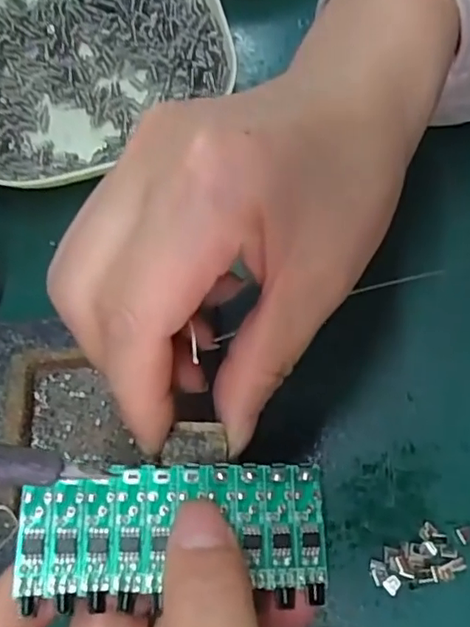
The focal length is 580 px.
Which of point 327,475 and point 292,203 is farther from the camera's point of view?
point 327,475

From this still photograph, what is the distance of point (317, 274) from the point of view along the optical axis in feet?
0.53

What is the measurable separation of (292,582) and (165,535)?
0.04 metres

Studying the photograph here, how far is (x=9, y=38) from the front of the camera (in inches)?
12.49

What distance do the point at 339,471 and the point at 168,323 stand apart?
4.17 inches

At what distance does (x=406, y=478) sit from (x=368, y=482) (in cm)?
1.4

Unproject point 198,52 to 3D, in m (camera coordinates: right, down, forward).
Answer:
(-0.018, -0.126, 0.289)

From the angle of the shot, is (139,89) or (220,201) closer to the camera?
(220,201)

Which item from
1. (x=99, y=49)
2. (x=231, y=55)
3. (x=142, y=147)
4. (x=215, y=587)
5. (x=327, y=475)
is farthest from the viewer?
(x=99, y=49)

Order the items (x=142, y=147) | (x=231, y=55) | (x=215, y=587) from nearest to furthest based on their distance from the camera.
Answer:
(x=215, y=587) < (x=142, y=147) < (x=231, y=55)

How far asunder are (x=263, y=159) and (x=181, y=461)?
3.26 inches

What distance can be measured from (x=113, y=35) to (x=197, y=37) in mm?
49

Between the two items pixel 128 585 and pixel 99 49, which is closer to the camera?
pixel 128 585

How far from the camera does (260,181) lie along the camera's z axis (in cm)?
14.1

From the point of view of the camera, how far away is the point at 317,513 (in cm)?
15.9

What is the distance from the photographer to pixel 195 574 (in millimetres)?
132

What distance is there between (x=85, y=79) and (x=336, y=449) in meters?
0.22

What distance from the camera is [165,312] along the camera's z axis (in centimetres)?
14.0

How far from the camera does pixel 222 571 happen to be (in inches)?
5.23

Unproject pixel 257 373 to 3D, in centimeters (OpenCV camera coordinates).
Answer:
(0.6, 1.7, 16.3)

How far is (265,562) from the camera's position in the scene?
153mm

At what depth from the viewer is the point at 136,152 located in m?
0.15

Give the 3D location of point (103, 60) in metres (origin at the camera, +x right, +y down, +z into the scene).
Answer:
(-0.067, -0.129, 0.307)
